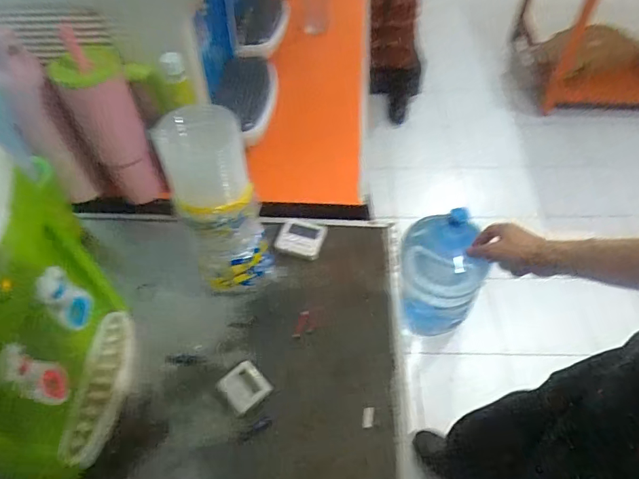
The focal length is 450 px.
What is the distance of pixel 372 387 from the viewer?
2.074 ft

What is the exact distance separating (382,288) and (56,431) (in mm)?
496

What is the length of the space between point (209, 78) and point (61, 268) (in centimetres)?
57.2

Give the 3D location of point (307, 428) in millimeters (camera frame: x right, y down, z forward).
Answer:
(-17, 254, 602)

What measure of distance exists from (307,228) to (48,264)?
41.0 centimetres

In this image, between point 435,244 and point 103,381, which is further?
point 435,244

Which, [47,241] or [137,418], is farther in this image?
[137,418]

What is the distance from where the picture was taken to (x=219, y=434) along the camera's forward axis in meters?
0.594

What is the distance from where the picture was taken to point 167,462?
0.574m

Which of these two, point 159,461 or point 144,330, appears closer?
point 159,461

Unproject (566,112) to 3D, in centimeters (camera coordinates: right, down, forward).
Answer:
(114.0, -58.7, 211.9)

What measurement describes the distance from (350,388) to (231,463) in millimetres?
186

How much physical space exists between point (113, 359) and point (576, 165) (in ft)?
7.422

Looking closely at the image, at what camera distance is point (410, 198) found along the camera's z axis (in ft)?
7.693

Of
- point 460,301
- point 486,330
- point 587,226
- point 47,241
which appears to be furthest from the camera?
point 587,226

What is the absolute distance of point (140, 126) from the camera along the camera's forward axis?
731 mm

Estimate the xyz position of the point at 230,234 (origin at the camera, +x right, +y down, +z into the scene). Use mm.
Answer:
(-114, -7, 571)

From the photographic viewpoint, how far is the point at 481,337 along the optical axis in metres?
1.565

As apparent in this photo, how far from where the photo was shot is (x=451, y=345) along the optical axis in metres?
1.545

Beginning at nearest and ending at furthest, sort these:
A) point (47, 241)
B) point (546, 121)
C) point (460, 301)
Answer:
point (47, 241) < point (460, 301) < point (546, 121)

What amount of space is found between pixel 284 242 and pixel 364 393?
27.6 cm

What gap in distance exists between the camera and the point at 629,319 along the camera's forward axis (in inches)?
58.88

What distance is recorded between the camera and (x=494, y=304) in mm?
1565
